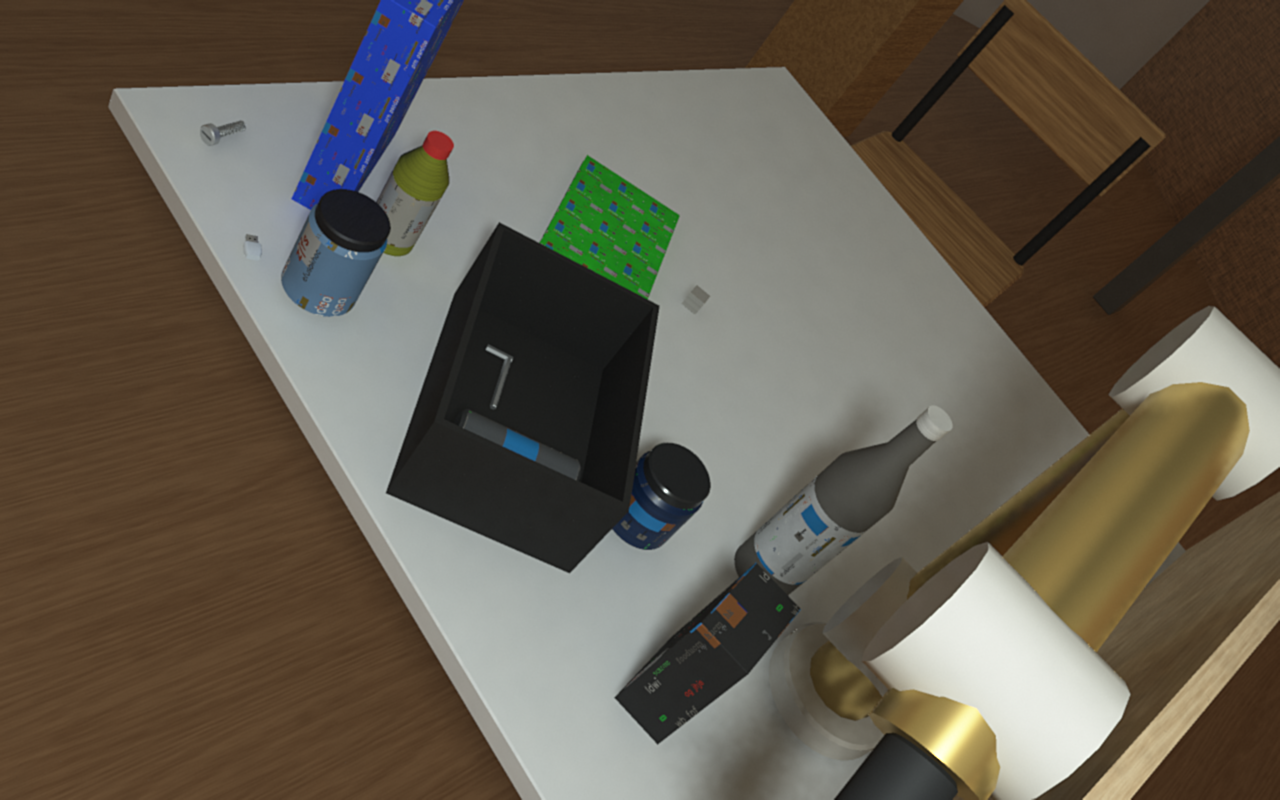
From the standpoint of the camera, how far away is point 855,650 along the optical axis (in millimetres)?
1158

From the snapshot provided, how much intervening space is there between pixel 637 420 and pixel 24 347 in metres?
1.076

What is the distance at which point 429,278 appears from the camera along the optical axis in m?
1.348

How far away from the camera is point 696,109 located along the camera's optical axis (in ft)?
6.197

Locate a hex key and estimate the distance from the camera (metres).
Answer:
[502, 374], 1.302 metres

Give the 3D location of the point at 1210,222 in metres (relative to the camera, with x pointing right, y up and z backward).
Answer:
(1.678, 0.522, -3.526)

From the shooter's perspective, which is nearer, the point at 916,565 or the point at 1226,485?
the point at 1226,485

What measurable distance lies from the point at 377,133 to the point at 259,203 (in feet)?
0.521

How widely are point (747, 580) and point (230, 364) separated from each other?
1.162 meters

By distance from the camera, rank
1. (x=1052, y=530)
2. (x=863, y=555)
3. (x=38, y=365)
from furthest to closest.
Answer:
(x=38, y=365) → (x=863, y=555) → (x=1052, y=530)

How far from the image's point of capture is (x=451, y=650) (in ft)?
3.537

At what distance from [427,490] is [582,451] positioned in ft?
0.733

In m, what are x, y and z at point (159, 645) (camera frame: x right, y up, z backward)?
(-0.645, -0.330, -1.610)

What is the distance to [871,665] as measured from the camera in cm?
74.6

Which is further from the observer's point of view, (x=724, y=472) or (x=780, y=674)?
(x=724, y=472)

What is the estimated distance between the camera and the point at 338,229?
1152mm

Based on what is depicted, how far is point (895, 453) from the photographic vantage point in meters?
1.171

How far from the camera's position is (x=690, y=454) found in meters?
1.248
